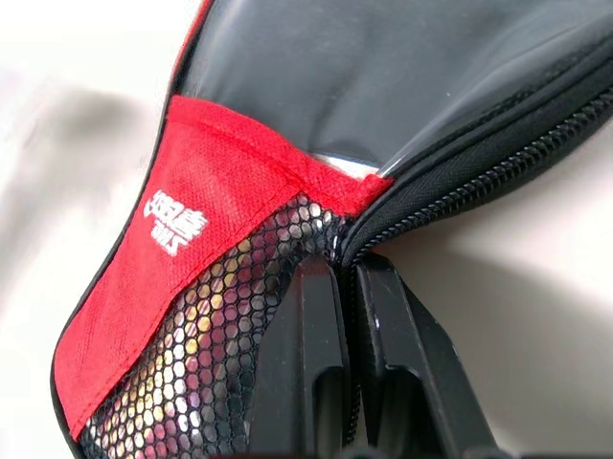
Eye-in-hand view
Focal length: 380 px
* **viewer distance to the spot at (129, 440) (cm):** 10
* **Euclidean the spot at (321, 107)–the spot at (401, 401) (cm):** 8
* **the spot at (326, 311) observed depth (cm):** 7
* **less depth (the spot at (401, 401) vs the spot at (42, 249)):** spot at (401, 401)
